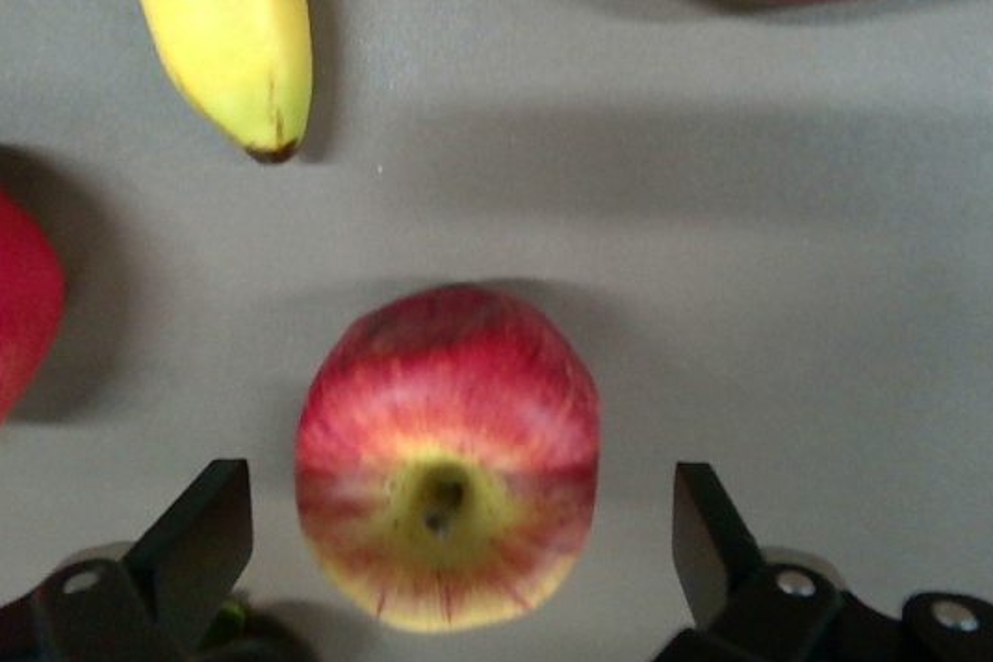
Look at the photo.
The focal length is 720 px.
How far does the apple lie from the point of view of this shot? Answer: approx. 13.9 cm
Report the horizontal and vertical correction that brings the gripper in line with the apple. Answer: left: 0.1 cm / up: 2.1 cm
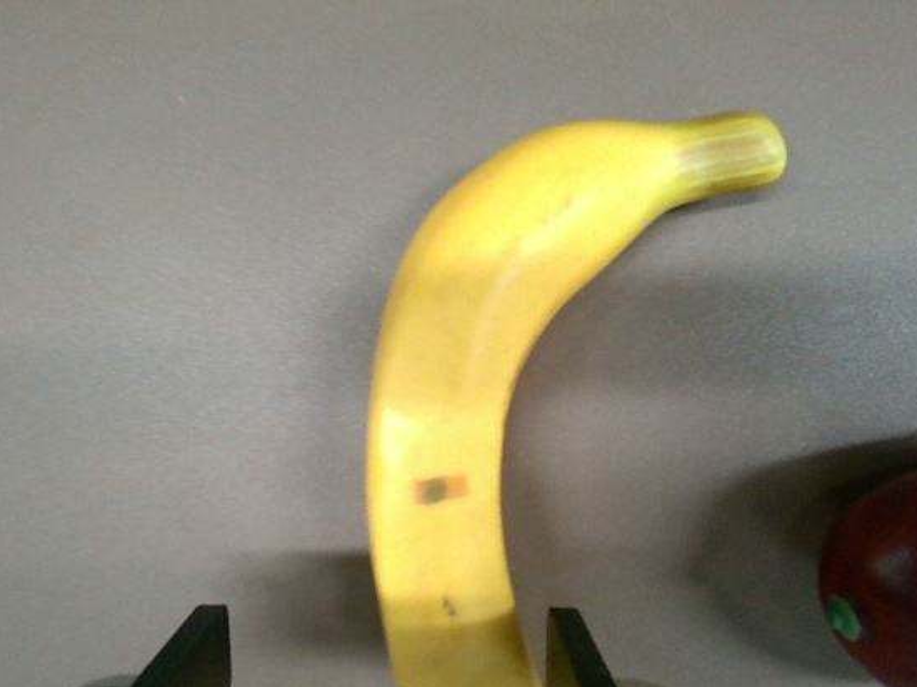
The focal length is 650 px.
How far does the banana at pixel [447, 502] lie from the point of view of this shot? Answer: approx. 14.3 cm
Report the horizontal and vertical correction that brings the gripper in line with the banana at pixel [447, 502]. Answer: right: 1.5 cm / up: 4.3 cm
